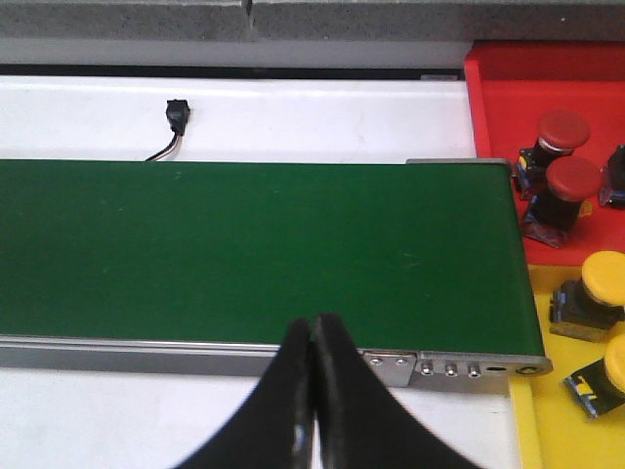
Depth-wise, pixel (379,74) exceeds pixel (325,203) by 16.8 cm.
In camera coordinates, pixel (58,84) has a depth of 54.3 cm.
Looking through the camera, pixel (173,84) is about 53.3 cm away.
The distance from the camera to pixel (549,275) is 36.0 cm.
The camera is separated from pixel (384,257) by 32.7 cm.
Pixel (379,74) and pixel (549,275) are 27.7 cm apart.
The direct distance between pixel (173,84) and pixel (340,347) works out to 50.1 cm.
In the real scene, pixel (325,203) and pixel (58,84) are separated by 38.0 cm, point to point.
